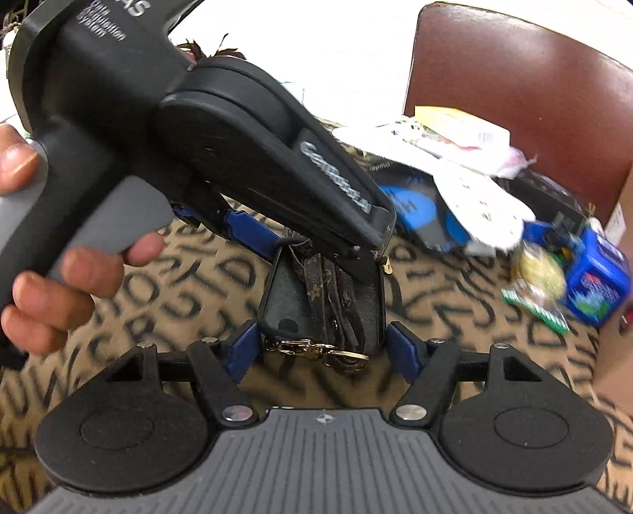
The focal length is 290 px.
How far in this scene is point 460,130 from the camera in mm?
250

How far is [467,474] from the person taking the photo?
3.6 centimetres

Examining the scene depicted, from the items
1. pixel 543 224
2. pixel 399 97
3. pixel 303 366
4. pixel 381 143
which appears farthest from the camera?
pixel 399 97

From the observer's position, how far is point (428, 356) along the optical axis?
0.305 feet

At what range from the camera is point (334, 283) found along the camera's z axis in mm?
126

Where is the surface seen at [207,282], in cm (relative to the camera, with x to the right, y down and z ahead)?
(-7.5, 1.7, 17.9)

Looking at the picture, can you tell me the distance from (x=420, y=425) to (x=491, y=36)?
42.5 centimetres

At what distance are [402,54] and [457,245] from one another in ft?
1.150

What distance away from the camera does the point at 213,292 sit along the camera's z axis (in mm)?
173

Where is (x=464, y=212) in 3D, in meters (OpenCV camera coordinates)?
(0.092, -0.029, 0.179)

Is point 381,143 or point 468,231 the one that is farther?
point 381,143

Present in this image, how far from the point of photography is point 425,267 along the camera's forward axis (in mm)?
202

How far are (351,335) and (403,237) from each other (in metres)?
0.129

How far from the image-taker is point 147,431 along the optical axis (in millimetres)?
44

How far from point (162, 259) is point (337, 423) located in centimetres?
18.7

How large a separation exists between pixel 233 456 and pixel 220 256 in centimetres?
17.0

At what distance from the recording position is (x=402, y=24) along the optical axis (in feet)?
1.103

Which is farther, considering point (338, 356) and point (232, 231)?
point (232, 231)

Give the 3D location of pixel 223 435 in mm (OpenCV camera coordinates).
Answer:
(-20, 36, 48)

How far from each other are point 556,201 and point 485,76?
0.192 meters

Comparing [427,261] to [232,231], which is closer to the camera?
[232,231]

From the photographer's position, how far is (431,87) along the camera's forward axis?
35.2 cm

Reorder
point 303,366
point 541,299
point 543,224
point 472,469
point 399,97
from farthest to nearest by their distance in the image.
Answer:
point 399,97
point 543,224
point 541,299
point 303,366
point 472,469
